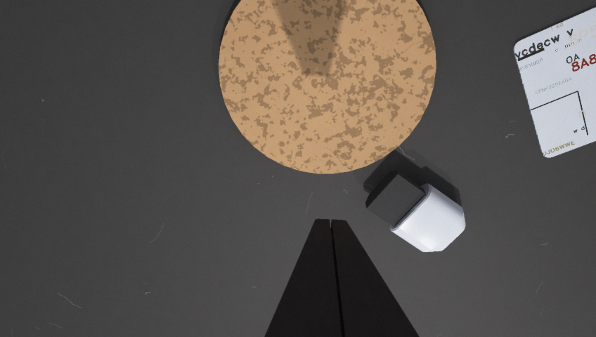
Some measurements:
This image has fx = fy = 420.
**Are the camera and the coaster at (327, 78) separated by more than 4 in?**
Yes.

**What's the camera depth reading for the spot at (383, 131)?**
~7.0 in.

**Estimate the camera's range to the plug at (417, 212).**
~7.2 in.

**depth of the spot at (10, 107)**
~7.4 in.

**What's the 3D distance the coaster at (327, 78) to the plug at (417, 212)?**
~2.7 in.

